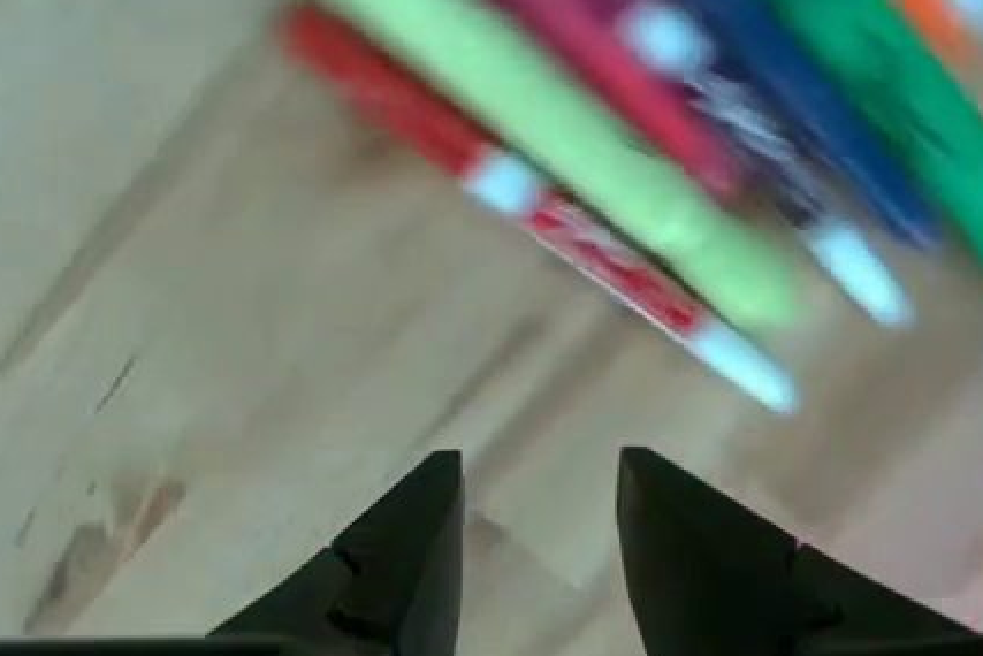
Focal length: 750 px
Query: In the direction the gripper is pointing, would moving 10 cm take the fingertips beyond the red marker at [509, 189]? Answer yes or no.
Result: yes
Query: So, is the red marker at [509, 189] more than 5.1 cm away from the straight line the gripper's pointing along? Answer yes or no.
Result: no
Query: Given the fingertips' 4.3 cm straight-line range, does the light green marker at [530, 123] lie out of range? Answer yes or no.
Result: yes
